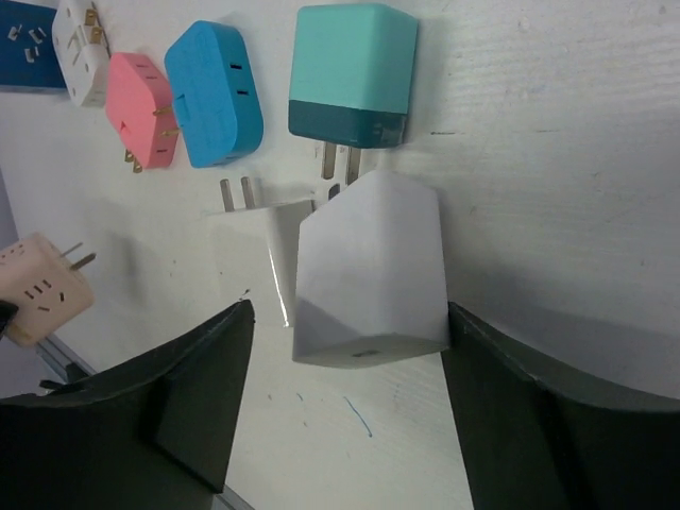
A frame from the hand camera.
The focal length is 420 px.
**Taking the spot at pixel (434, 378) as the closer one, how much farther is the spot at pixel (312, 385)?**
0.055m.

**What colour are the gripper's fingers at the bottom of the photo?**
Black or dark grey

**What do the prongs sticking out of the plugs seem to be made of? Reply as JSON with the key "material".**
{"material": "metal"}

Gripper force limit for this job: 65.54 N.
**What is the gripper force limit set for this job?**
The gripper force limit is 65.54 N.

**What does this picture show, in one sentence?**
A dark two-fingered gripper is at a white block-shaped object on a pale surface, with several colourful plugs and adapters lying around it.

